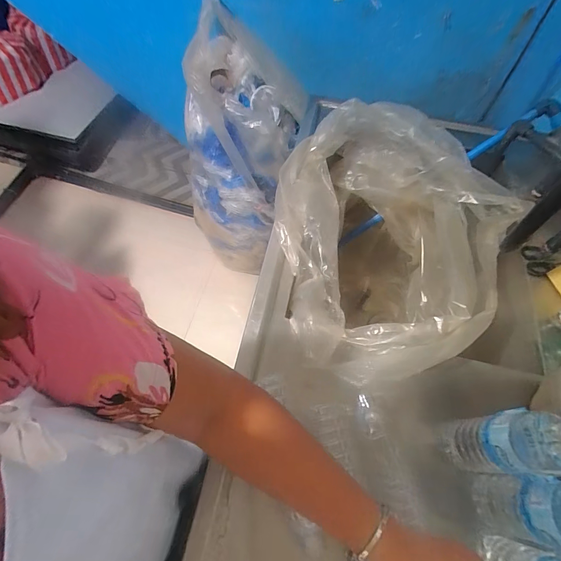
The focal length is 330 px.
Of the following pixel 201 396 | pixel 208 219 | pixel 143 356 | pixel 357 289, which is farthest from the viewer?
pixel 208 219

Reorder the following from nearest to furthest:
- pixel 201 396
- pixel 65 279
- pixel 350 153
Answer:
pixel 65 279, pixel 201 396, pixel 350 153

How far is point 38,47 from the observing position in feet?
6.699

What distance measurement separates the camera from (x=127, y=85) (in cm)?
128.9

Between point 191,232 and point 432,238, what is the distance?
1.297 meters

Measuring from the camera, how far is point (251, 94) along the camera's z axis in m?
1.016

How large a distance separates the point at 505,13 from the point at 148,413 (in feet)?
3.724

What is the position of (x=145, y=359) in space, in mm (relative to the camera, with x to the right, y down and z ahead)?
(-103, 61, 250)

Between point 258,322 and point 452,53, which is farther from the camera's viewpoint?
point 452,53

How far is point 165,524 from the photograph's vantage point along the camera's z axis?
1.146 ft

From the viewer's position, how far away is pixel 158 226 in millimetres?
1842

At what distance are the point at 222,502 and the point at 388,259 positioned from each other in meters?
0.754

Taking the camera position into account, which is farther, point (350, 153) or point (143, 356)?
point (350, 153)

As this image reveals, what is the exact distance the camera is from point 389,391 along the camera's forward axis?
0.506 meters

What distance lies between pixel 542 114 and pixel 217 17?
0.933 m

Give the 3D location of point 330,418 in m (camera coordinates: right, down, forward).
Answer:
(0.065, 0.181, 0.428)

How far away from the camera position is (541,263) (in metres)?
0.623

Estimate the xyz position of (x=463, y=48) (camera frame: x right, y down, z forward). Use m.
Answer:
(0.508, -0.645, 0.910)

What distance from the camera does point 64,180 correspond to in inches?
75.38

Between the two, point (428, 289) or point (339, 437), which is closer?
point (339, 437)

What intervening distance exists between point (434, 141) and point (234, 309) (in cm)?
142.5

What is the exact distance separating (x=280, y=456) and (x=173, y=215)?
67.07 inches

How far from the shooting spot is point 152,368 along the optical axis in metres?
0.254
